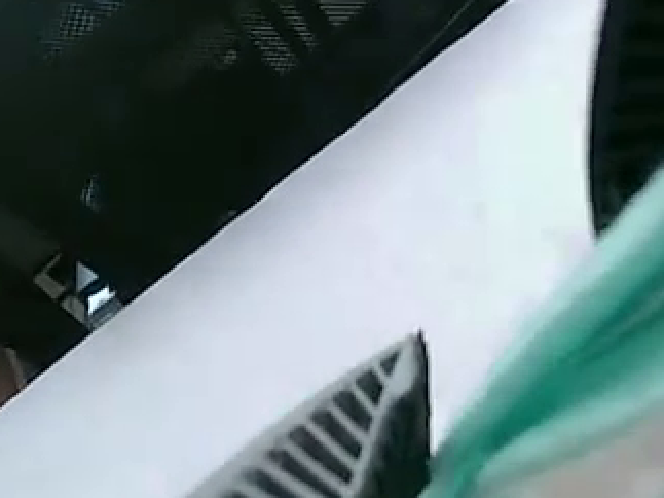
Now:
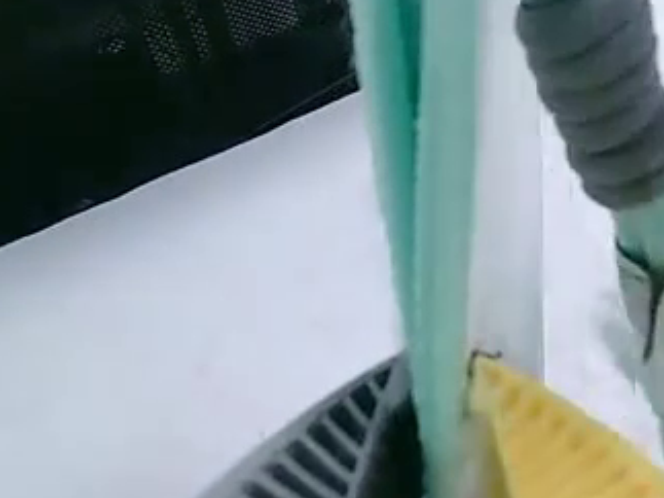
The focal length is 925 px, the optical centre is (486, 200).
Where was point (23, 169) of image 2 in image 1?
[180, 190]
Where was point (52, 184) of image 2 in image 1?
[208, 197]
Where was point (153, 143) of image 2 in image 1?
[285, 138]
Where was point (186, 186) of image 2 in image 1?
[324, 173]
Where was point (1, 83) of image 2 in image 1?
[140, 118]
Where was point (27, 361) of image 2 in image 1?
[229, 363]
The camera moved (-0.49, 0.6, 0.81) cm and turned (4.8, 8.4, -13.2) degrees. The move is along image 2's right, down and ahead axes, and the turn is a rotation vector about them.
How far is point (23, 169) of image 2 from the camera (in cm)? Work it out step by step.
Match in image 1: (180, 190)
Lens distortion: small
With the camera's turn undone = (180, 190) rotated by (-4.8, -8.4, 13.2) degrees = (24, 179)
Parallax in y = 179 - 169 = 10 px
Pixels from centre = 179 - 200 = -21 px
Depth = (focal length · move down - pixels from centre · move ahead) / parallax = (925 · 0.6 - (-21) · 0.81) / 10 = (555 - (-17.01)) / 10 = 572.01 / 10 = 57.2 cm
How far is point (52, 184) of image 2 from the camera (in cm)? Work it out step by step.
Match in image 1: (208, 197)
Lens distortion: small
With the camera's turn undone = (208, 197) rotated by (-4.8, -8.4, 13.2) degrees = (53, 193)
Parallax in y = 193 - 184 = 9 px, too small to triangulate
Depth by eye ≈ 59.4 cm
